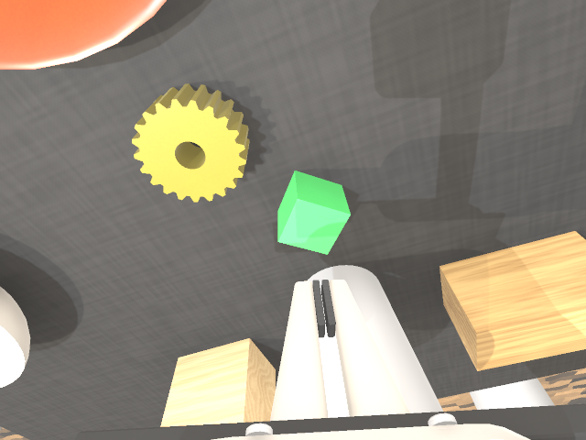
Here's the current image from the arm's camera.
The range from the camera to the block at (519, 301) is 16.1 cm.
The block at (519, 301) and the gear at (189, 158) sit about 16.7 cm from each other.
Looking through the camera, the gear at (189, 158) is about 13.3 cm away.
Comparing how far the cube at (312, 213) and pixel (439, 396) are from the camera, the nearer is the cube at (312, 213).
